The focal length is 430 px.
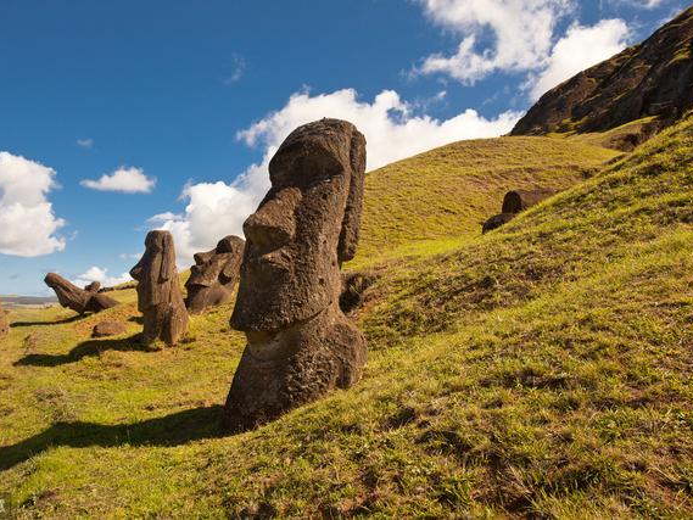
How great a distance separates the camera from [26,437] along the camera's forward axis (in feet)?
27.0

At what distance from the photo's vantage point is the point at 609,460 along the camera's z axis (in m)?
3.64

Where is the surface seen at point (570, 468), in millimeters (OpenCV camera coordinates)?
(1884, 1755, 3696)

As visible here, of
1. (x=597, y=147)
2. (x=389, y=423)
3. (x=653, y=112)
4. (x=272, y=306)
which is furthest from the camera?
(x=653, y=112)

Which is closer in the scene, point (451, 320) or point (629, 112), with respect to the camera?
point (451, 320)

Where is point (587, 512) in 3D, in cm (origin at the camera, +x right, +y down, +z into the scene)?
(176, 184, 321)

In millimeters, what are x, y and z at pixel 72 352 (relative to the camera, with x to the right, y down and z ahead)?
(-9601, 3240, 14626)

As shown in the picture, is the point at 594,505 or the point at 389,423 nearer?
the point at 594,505

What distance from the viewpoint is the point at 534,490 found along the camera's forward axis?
361cm

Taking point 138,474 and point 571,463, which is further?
point 138,474

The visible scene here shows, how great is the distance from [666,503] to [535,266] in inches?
345

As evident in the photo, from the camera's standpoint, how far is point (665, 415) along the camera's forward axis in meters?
4.09

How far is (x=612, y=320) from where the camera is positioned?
6386 mm

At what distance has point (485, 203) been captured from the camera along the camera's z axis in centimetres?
3994

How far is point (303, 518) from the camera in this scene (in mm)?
4115

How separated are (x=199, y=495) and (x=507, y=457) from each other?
351 centimetres

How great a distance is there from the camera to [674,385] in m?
4.52

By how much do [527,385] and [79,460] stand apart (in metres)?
6.83

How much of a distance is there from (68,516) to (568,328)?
7.13 m

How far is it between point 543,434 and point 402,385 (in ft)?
7.72

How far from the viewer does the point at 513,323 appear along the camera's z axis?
7.98m

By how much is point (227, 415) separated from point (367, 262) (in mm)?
14895

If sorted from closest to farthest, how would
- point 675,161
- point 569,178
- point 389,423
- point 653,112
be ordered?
1. point 389,423
2. point 675,161
3. point 569,178
4. point 653,112
